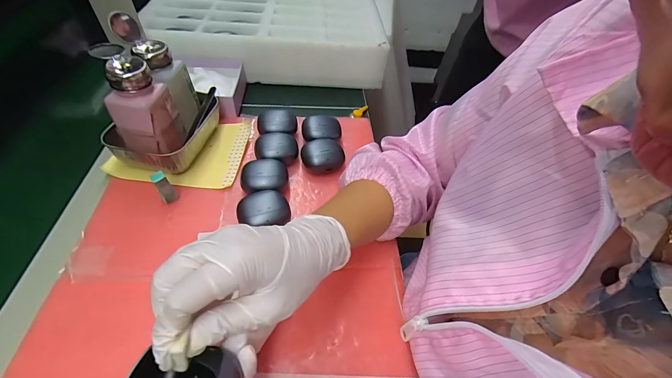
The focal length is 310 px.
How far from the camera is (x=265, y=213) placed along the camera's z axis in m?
0.333

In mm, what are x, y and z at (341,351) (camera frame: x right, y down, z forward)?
(5, 147, 278)

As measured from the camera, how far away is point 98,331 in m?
0.269

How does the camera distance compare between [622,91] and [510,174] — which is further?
[510,174]

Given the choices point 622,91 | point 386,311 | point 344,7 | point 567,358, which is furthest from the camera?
point 344,7

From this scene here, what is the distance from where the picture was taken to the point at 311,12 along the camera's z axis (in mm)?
581

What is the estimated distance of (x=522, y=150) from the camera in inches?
8.55

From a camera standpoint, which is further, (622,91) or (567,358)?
(567,358)

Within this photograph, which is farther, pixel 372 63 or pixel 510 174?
pixel 372 63

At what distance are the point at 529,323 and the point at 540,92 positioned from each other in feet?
0.500

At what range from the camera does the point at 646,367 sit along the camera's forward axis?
0.464 ft

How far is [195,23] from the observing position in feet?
1.694

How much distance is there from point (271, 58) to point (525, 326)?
505 mm

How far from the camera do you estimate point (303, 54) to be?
1.704 ft

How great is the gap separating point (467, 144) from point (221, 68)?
1.416 feet

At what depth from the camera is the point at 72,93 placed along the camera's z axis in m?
1.164

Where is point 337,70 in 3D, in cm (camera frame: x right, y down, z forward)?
(0.3, -21.1, 54.6)

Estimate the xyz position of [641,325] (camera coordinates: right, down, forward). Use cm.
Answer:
(15.4, 6.9, 15.5)

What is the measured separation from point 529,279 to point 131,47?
436 mm

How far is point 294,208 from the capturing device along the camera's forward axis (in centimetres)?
37.7

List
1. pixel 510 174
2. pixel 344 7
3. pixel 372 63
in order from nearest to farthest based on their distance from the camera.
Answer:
1. pixel 510 174
2. pixel 372 63
3. pixel 344 7

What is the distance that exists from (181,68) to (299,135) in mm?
174

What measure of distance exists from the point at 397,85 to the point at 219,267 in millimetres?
1381
